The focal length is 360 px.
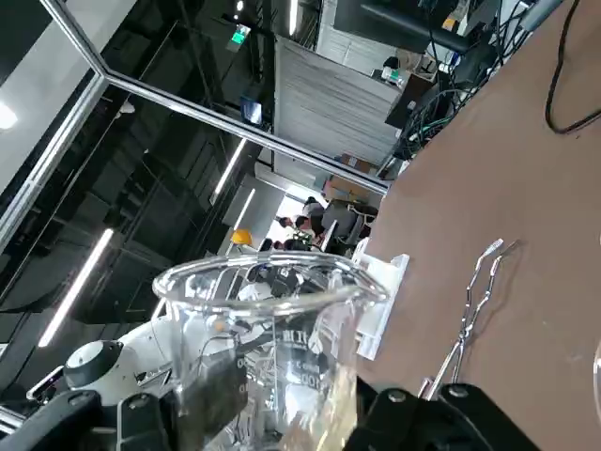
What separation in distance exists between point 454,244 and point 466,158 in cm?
19.3

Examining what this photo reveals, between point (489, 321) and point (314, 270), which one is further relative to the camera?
point (489, 321)

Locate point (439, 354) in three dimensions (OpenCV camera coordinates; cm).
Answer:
(17.0, 15.7, 44.6)

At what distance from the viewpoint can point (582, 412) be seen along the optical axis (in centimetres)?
23.5

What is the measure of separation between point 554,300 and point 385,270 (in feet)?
1.468

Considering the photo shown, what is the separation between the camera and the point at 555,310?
0.960 ft

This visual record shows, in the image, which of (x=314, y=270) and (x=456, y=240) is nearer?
(x=314, y=270)

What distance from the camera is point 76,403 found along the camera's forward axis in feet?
0.344

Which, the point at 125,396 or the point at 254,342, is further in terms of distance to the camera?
the point at 125,396

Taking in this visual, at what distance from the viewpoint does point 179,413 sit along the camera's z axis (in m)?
0.115

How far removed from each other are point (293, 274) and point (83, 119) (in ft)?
4.780

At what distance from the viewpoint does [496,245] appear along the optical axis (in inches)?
16.38

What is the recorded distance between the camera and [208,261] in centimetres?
15.5

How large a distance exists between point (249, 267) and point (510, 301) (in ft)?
0.997

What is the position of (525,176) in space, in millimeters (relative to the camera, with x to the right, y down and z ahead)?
(264, -60, 427)

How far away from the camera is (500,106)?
0.587 meters

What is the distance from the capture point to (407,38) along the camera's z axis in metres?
1.068

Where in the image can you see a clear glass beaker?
(273, 329)
